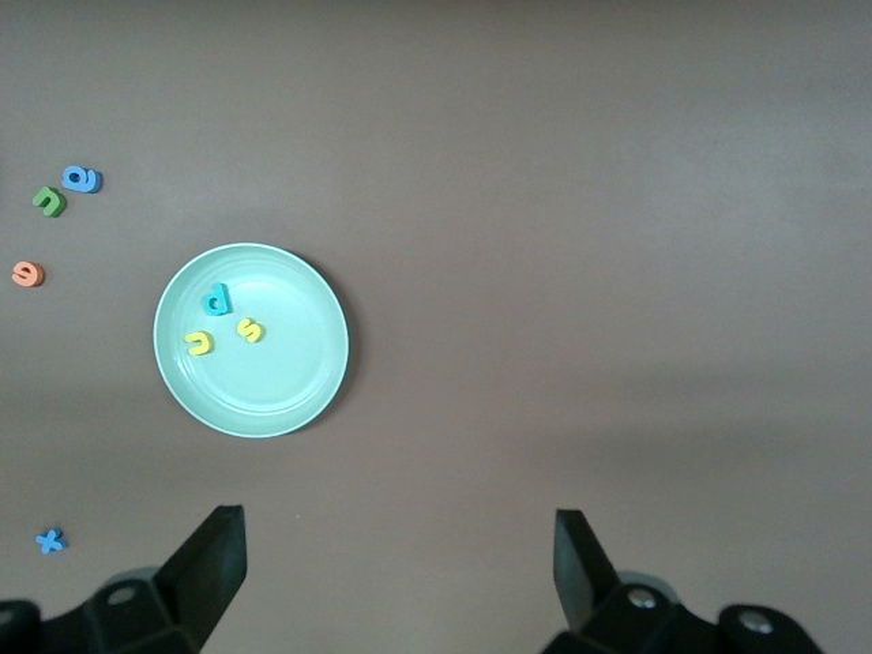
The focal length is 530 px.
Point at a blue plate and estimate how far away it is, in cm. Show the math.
Pixel: (259, 388)
Opposite edges: (154, 339), (348, 339)
Span in pixels = 348 - 154 = 194 px
Physical span ≈ 19.8 cm
Distance = focal length × physical span / span in pixels = 530 × 19.8 / 194 = 54.1 cm
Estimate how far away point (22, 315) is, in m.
0.557
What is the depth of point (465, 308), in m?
0.544
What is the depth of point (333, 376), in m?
0.538
